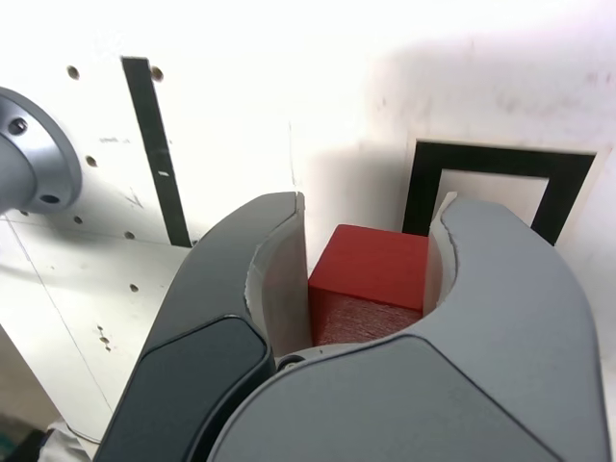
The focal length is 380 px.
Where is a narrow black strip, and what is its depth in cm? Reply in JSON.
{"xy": [136, 66], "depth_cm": 24.1}
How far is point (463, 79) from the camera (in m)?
0.20
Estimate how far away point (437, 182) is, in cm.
23.7
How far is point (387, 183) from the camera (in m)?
0.25
